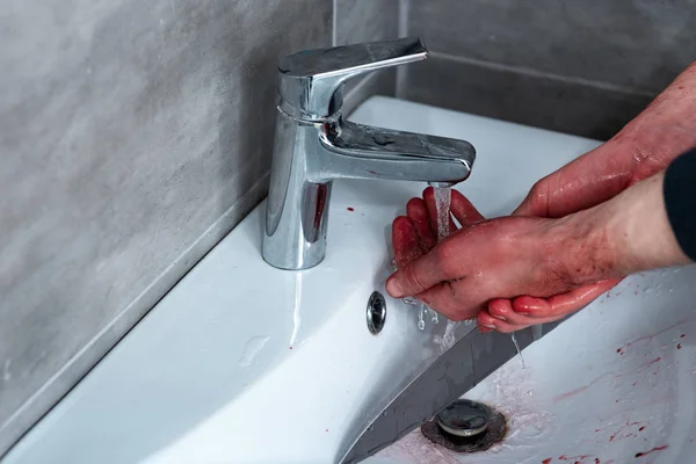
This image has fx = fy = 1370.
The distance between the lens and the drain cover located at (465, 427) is 99.4 cm.
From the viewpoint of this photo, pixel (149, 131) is 87.8 cm away.
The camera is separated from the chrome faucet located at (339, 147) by 91.6 cm.
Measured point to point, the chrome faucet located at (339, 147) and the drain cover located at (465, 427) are 23.2 cm apart.
